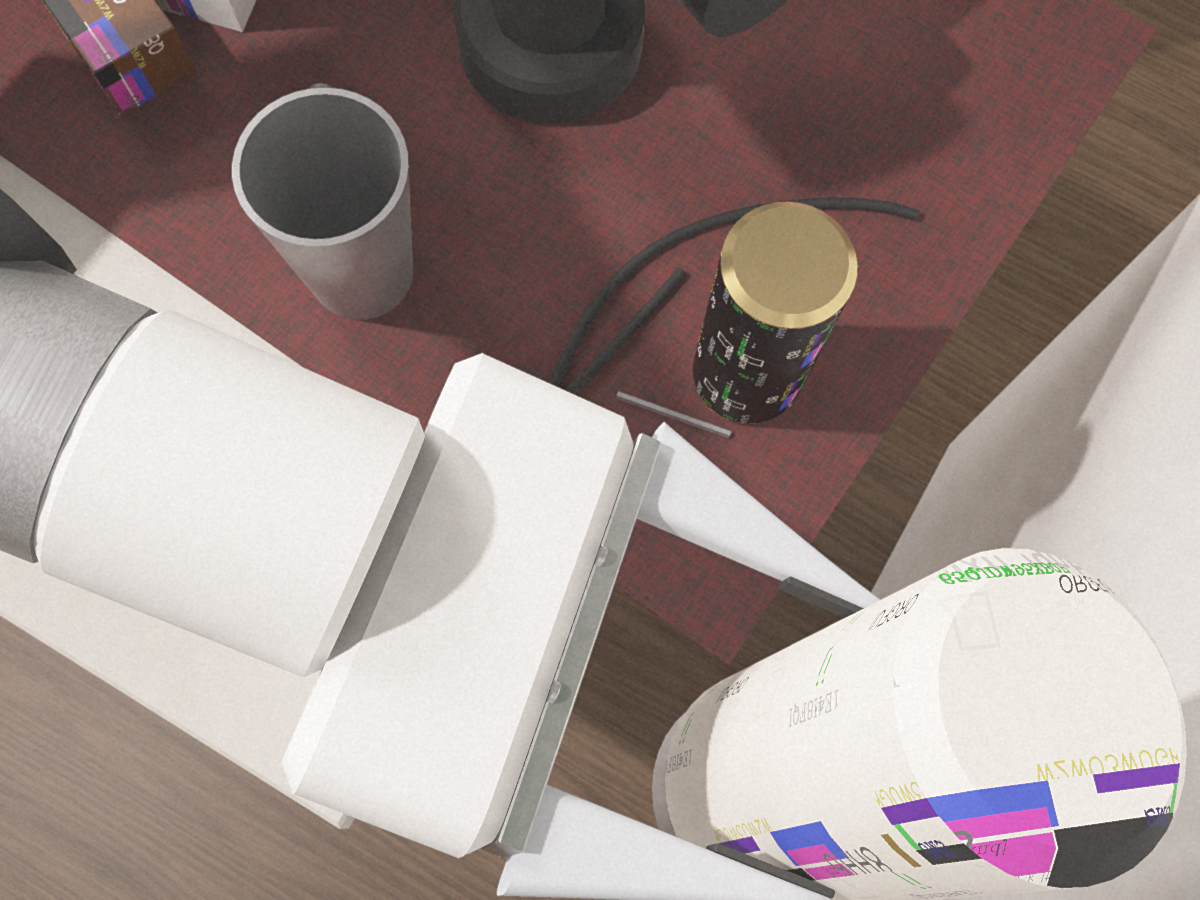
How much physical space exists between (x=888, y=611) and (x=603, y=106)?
45.1 centimetres

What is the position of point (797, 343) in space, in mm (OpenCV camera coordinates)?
(78, -42, 515)

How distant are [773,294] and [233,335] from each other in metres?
0.28

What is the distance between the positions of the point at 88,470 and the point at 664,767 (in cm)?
18.3

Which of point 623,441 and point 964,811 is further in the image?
point 623,441

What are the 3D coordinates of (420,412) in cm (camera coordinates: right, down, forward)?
(-8.6, -1.8, 62.2)

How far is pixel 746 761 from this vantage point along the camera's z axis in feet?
1.00

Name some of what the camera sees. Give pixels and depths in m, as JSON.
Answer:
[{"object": "can", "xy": [771, 309], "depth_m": 0.495}]

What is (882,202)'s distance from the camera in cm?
65.0

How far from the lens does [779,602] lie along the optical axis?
1.30 metres

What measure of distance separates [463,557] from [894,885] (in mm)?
116

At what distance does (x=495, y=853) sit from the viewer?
288mm

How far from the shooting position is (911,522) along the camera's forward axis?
4.268 ft

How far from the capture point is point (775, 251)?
19.76 inches

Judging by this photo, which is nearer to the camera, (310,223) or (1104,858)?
(1104,858)

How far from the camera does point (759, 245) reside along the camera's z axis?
502 mm

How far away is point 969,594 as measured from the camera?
251 mm
